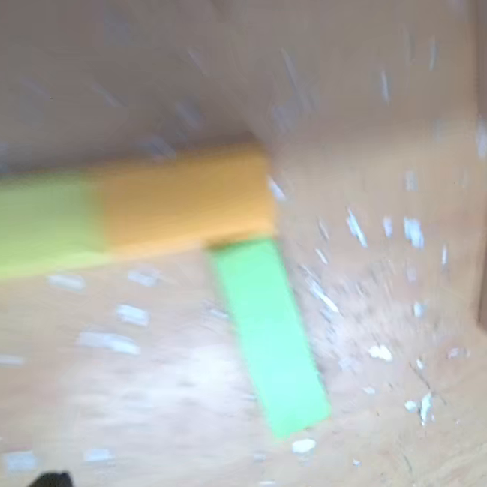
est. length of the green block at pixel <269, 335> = 0.079 m.
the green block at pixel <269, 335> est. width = 0.026 m.
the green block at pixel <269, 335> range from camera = 0.195 m.
